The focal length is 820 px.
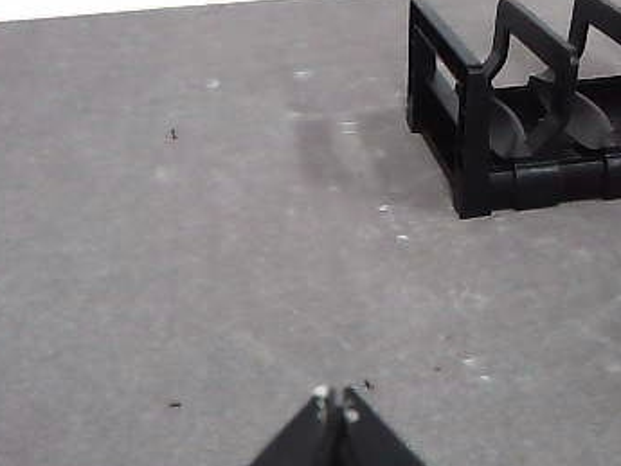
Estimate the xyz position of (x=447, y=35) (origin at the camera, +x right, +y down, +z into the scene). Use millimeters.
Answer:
(69, -99, 411)

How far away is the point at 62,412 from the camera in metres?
0.302

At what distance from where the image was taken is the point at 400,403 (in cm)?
29.6

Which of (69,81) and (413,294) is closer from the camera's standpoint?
(413,294)

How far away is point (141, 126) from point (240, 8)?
0.807 ft

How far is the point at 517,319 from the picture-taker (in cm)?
33.5

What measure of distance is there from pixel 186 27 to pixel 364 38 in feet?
0.491

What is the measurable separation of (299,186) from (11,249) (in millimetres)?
148

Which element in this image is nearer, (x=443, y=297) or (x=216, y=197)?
(x=443, y=297)

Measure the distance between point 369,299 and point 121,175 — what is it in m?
0.181

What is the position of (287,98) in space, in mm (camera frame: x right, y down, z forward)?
(-15, -90, 546)

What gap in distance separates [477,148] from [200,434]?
19.2 centimetres

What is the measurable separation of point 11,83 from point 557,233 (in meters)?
0.397

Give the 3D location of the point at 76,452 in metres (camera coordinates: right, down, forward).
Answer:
(-0.081, 0.077, 0.286)

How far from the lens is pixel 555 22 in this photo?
2.157ft

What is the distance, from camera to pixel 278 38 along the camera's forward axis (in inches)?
25.41

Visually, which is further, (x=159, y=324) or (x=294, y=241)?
(x=294, y=241)

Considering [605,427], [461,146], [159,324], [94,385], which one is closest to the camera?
[605,427]

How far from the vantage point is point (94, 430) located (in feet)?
0.965

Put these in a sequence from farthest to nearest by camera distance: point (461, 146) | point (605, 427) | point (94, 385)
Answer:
1. point (461, 146)
2. point (94, 385)
3. point (605, 427)

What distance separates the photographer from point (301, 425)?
0.114 m

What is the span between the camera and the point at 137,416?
0.982 feet

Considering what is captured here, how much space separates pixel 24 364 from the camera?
0.327 metres
